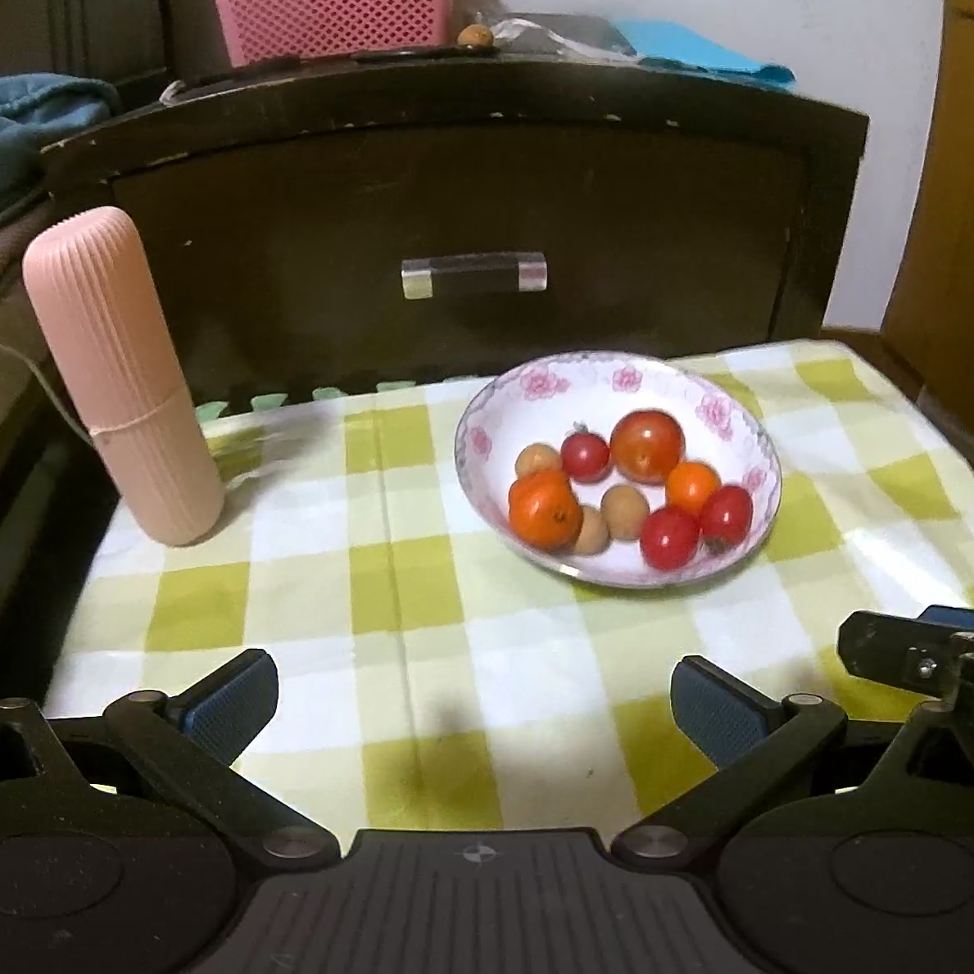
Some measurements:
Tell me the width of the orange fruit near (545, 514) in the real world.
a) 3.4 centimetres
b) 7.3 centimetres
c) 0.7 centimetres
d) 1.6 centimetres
a
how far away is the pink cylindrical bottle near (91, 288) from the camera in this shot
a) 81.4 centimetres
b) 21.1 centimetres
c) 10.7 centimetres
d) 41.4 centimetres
b
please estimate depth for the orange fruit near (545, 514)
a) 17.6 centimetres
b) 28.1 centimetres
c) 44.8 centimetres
b
